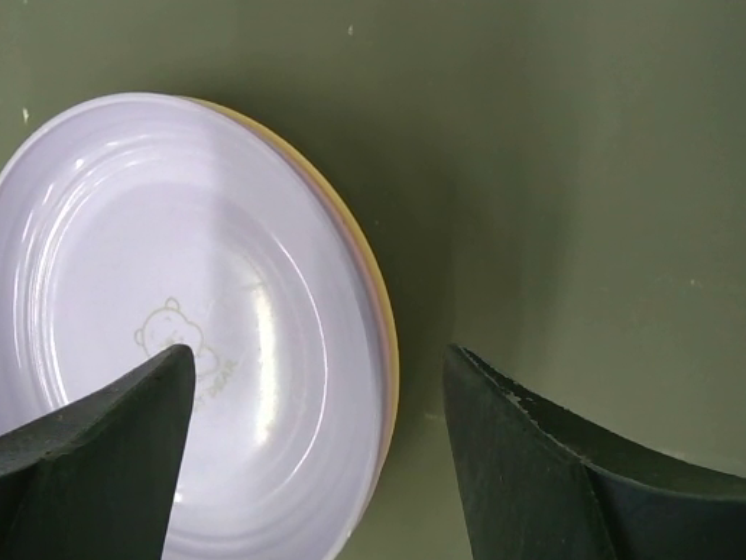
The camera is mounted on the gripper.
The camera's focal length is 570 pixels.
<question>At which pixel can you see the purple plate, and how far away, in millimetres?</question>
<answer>(156, 320), 235 mm</answer>
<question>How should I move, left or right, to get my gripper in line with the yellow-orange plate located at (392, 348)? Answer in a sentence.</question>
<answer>Relative to my fingers, the yellow-orange plate located at (392, 348) is on my right.</answer>
